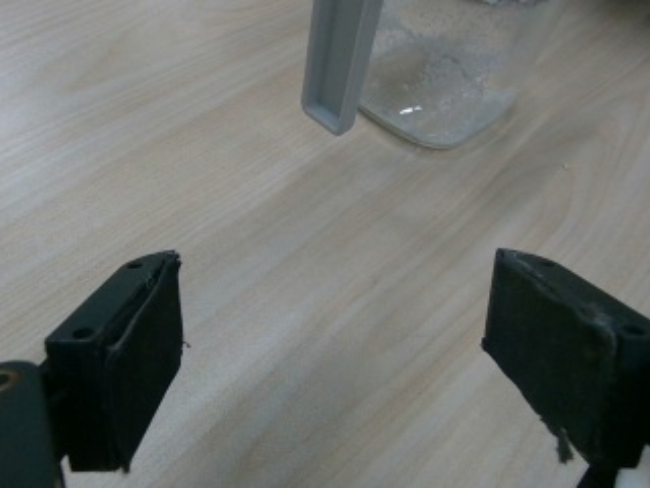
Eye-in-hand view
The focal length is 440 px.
[request] Tell me how far into the scene the spot at pixel column 494, row 212 sits, measured from the camera.
A: 9.6 cm B: 18.1 cm
[reply] B
[request] I'd like the distance from the camera to the spot at pixel column 624, row 236.
A: 18.0 cm B: 9.2 cm C: 35.5 cm
[reply] A
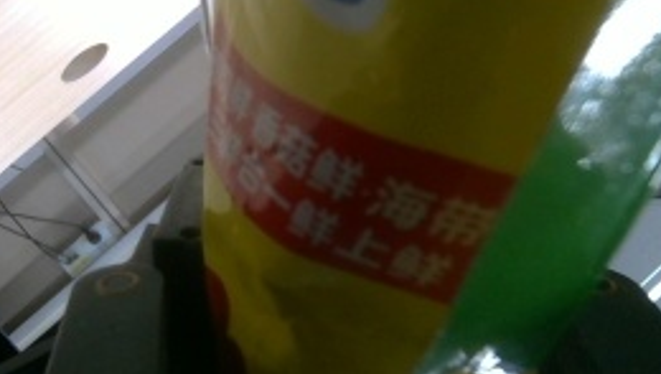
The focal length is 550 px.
[request] Tell me how far into the scene the spot at pixel column 80, row 189 sits, measured from the camera.
A: 91.6 cm B: 56.0 cm C: 150.0 cm D: 245.6 cm
[reply] D
[request] I'd like the distance from the camera to the spot at pixel column 62, row 199.
A: 95.1 cm B: 245.9 cm C: 152.9 cm
[reply] B
